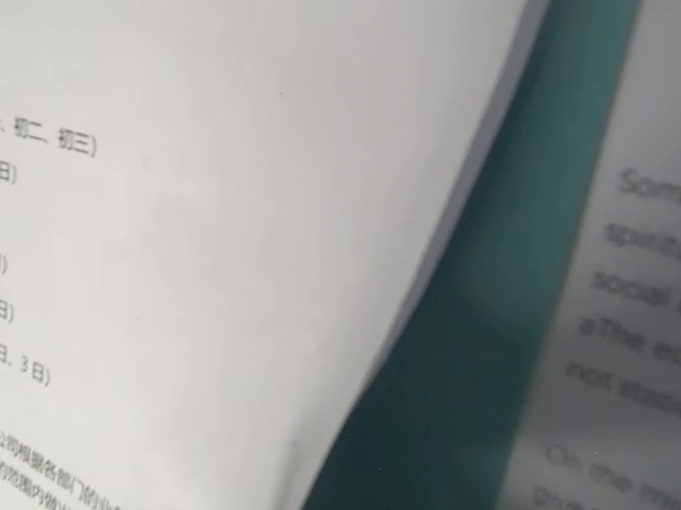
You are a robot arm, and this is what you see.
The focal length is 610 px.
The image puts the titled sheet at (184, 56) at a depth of 9.7cm.
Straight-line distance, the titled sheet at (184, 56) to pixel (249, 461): 6.7cm.
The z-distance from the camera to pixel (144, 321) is 11.1cm.
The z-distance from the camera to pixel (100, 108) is 10.5cm.
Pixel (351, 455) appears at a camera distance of 10.5cm.
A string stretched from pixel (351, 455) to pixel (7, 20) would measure 9.9cm.
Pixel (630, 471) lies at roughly 9.1cm from the camera.
